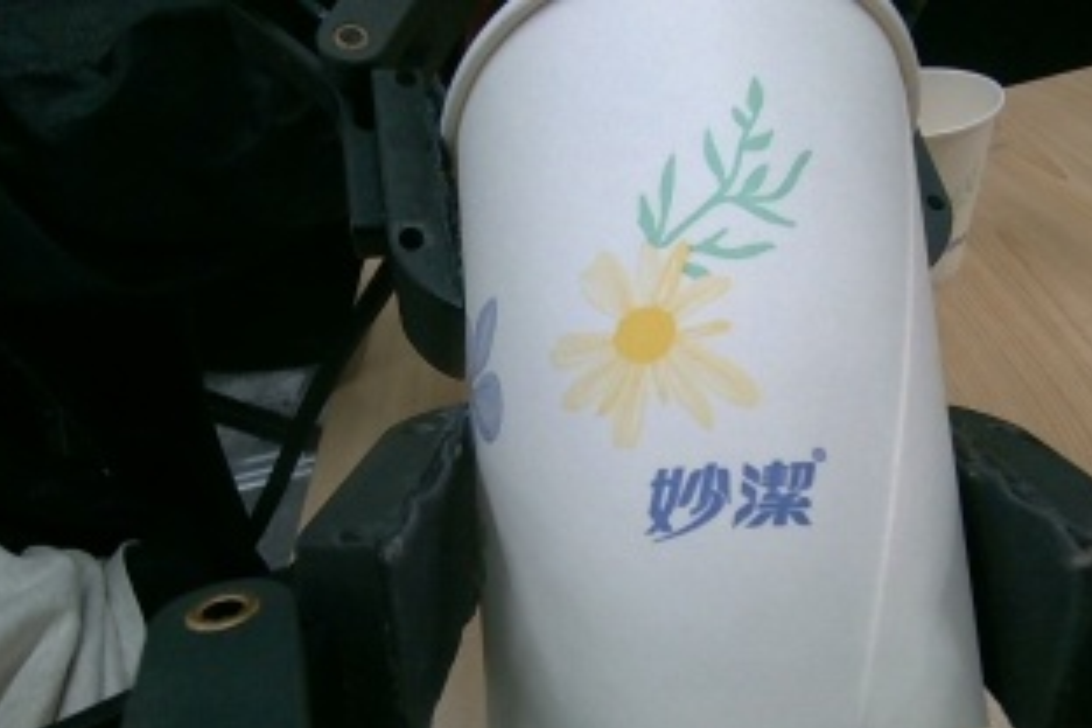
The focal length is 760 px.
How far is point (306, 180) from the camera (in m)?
0.30
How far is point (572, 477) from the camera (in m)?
0.07
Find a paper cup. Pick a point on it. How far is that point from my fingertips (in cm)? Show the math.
Where the fingertips would meet: pixel (696, 464), depth ≈ 11.2 cm
Paper cup: pixel (726, 607), depth ≈ 6.8 cm
Ahead = object depth - fingertip depth = 6.8 - 11.2 = -4.4 cm
Right of the fingertips ≈ -0.1 cm
Down from the fingertips ≈ 1.0 cm
Straight-line distance = sqrt(ahead^2 + right^2 + down^2) = sqrt((-4.4)^2 + (-0.1)^2 + 1.0^2) = 4.5 cm
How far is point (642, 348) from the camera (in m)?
0.07
